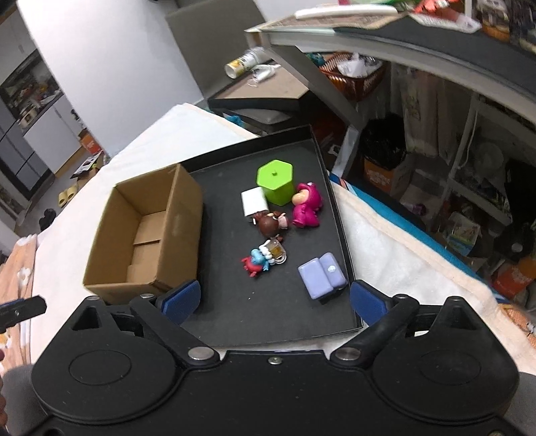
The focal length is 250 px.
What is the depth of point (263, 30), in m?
0.327
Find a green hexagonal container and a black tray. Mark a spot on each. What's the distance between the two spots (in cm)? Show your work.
Green hexagonal container: pixel (275, 181), depth ≈ 36.8 cm
Black tray: pixel (268, 315), depth ≈ 31.5 cm
Offset in the image plane ≈ 18.5 cm
Depth offset = 36.8 - 31.5 = 5.3 cm
Straight-line distance = √(offset in the image plane² + depth offset²) = √(18.5² + 5.3²) = 19.2 cm
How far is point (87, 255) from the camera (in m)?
0.482
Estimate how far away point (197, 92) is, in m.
1.675
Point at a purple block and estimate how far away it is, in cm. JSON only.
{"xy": [322, 275], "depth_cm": 28.4}
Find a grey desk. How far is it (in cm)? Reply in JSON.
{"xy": [385, 44], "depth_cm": 21.0}
